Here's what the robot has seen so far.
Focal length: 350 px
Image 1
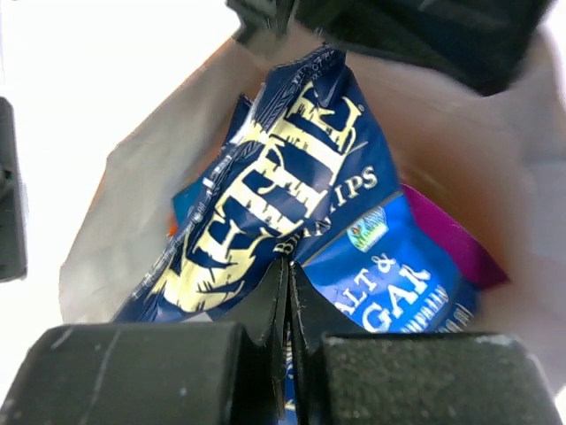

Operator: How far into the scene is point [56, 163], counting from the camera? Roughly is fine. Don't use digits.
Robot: Three hundred sixty-nine millimetres
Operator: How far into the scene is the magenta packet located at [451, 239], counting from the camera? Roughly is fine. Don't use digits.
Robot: One hundred ninety-six millimetres
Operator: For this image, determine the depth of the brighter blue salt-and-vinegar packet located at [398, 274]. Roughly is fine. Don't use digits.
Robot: One hundred sixty-four millimetres
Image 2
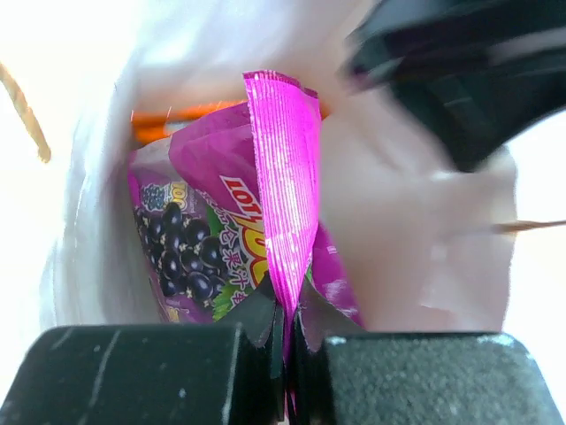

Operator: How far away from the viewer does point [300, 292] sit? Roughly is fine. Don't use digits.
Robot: One hundred two millimetres
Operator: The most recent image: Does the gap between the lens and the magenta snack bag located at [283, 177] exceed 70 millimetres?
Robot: Yes
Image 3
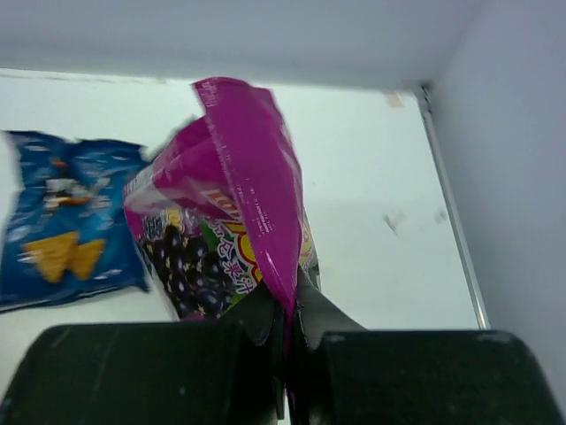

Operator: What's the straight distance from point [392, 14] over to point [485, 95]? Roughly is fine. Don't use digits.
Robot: One hundred ninety-one millimetres
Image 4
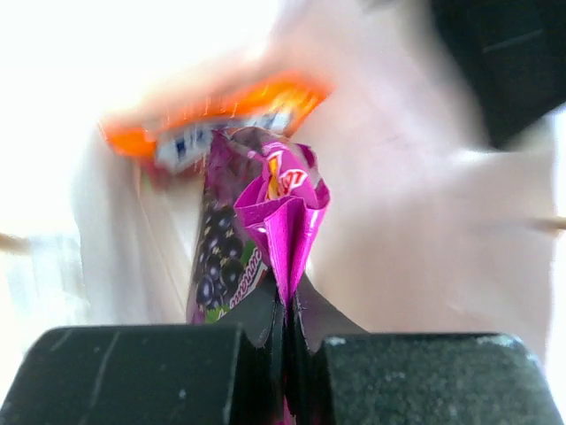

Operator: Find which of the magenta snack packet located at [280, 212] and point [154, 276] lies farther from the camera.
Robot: Point [154, 276]
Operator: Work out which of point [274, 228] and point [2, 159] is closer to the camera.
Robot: Point [274, 228]
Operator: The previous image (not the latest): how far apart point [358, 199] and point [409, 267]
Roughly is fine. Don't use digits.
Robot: One hundred twenty-two millimetres
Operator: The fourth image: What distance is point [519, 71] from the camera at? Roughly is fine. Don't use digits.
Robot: One hundred three millimetres
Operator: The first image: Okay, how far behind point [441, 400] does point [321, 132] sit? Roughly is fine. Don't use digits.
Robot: One hundred seven millimetres
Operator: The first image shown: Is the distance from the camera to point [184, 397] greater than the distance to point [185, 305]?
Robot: No
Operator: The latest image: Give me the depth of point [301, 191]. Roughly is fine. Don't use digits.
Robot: One hundred twelve millimetres
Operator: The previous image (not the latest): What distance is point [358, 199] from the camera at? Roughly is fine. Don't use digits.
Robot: Five hundred twenty-one millimetres
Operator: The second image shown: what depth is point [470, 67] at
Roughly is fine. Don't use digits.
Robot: Ninety-nine millimetres
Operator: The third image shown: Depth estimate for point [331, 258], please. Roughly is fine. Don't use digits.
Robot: Four hundred seventy-four millimetres
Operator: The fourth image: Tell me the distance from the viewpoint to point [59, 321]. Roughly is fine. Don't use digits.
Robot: Two hundred eighty-five millimetres
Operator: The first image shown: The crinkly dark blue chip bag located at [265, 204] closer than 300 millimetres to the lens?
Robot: Yes
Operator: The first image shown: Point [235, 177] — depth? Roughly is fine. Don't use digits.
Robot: One hundred thirty-one millimetres
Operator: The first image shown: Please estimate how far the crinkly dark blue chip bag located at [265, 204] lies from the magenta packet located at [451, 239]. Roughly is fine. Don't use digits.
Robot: One hundred twenty-one millimetres
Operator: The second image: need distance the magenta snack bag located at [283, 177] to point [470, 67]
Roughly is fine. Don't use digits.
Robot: Sixty-two millimetres
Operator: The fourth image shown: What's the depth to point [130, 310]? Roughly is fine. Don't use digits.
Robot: Three hundred eleven millimetres
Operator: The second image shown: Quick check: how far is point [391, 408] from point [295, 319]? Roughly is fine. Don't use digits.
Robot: Fifty-nine millimetres
